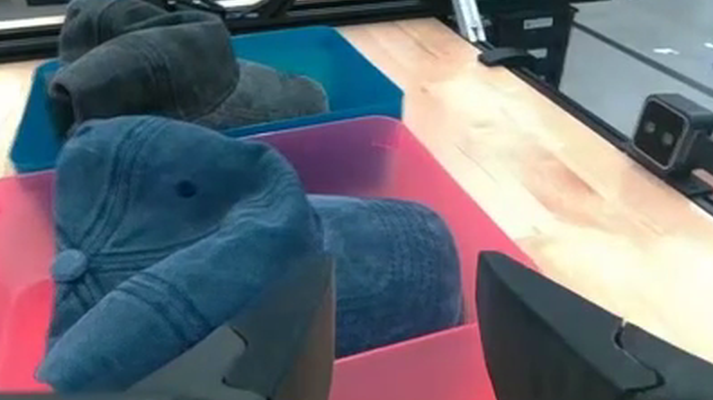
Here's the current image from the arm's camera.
<question>Now determine: the surface at (623, 80) or the surface at (261, 132), which is farther from the camera? Answer in JSON.</question>
<answer>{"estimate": "surface at (623, 80)"}</answer>
<question>How far away from the viewer does the surface at (220, 254) sit? Report lengths in centimeters. Answer in JSON.</question>
<answer>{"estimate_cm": 23.8}</answer>
<question>Roughly how much farther back than the surface at (290, 155) is the surface at (339, 103)? Report lengths in centimeters. Answer in JSON.</question>
<answer>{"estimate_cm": 15.1}</answer>
<question>Distance of the surface at (697, 240) from the lens? Report lengths in centimeters. Answer in JSON.</question>
<answer>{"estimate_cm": 39.7}</answer>
